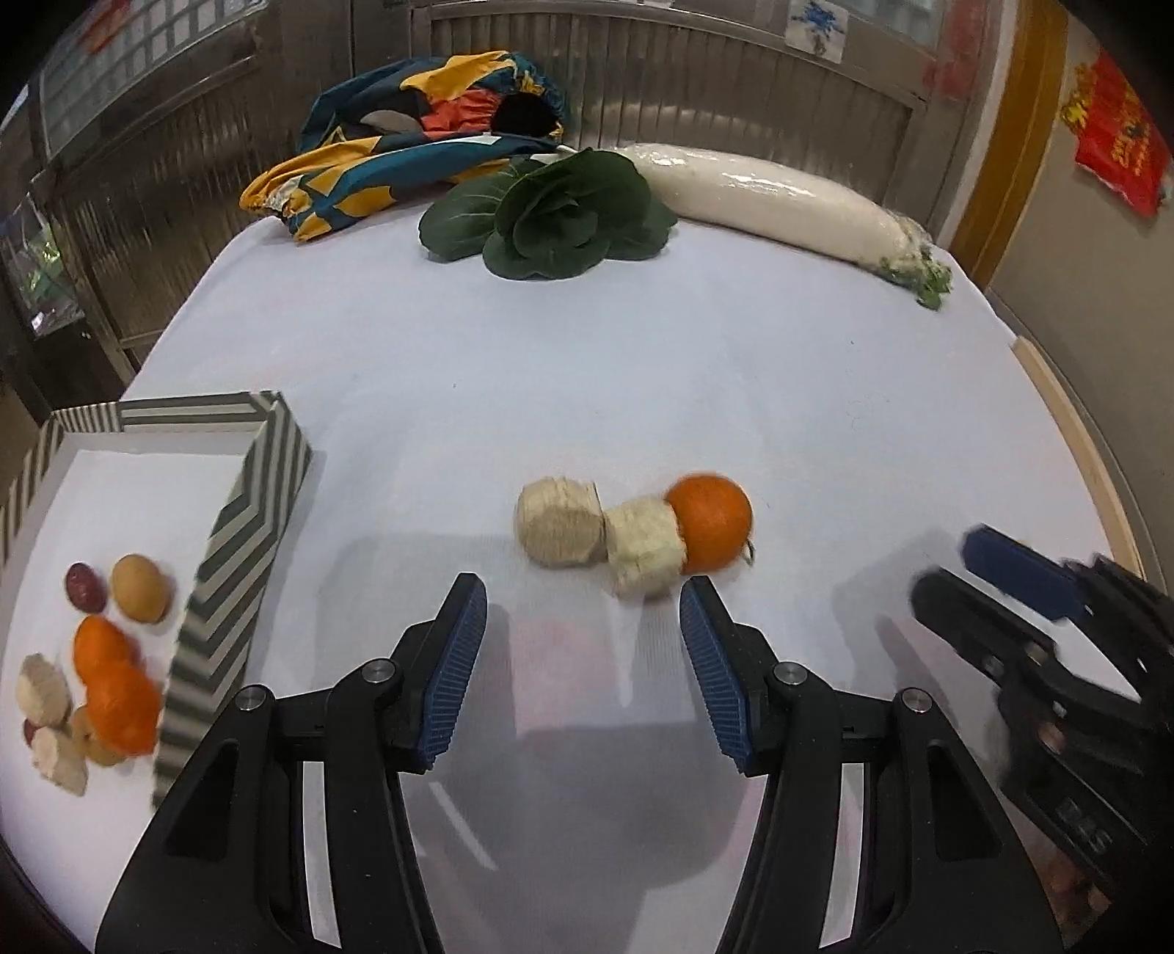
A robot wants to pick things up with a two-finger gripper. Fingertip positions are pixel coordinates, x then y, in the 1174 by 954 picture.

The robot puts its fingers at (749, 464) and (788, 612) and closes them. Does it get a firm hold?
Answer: No

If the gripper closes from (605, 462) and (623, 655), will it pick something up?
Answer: Yes

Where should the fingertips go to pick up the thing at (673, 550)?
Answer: [[626, 487], [635, 630]]

